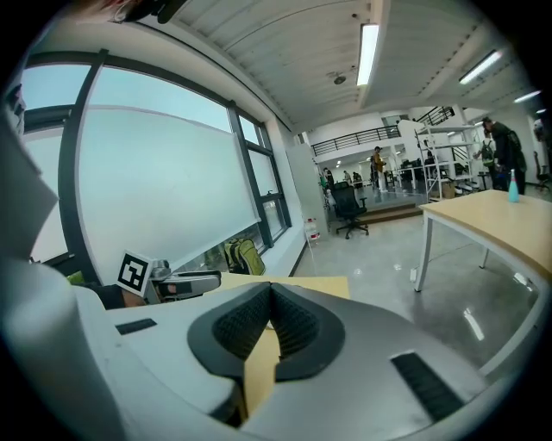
Of the spot at column 260, row 201 and the spot at column 374, row 272, the lower depth value goes to the spot at column 374, row 272.
In this photo, of the spot at column 297, row 183 and the spot at column 205, row 186, the more distant one is the spot at column 297, row 183.
The picture puts the spot at column 290, row 230 at a depth of 2.3 meters.
